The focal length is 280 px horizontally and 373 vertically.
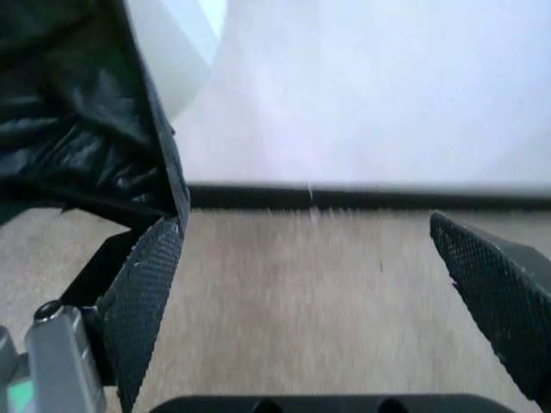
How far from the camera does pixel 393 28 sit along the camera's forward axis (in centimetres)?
41.8

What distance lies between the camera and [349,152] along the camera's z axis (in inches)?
20.61

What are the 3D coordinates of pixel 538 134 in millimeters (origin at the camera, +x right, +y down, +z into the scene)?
(473, -99, 491)

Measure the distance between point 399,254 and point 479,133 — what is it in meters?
0.216

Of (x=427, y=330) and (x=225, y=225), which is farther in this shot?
(x=225, y=225)

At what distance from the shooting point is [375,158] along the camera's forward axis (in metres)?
0.527

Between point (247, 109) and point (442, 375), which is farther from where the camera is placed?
point (247, 109)

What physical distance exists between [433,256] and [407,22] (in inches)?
11.81

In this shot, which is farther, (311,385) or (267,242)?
(267,242)

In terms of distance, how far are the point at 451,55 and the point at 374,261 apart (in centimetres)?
27.8

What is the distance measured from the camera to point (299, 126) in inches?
19.76

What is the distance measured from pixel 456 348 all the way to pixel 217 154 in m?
0.456

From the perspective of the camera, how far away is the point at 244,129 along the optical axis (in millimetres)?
508

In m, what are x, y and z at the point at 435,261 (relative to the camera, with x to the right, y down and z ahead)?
(0.290, 0.070, 0.494)

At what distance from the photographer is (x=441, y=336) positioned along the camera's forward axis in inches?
15.95

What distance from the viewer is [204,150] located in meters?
0.532

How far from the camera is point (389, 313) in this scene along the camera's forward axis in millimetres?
433

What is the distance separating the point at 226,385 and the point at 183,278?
172 mm

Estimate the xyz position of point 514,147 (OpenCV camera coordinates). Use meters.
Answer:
(0.443, -0.084, 0.504)

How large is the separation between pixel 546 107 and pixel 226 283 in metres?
0.589

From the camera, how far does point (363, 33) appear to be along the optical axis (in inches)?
16.69
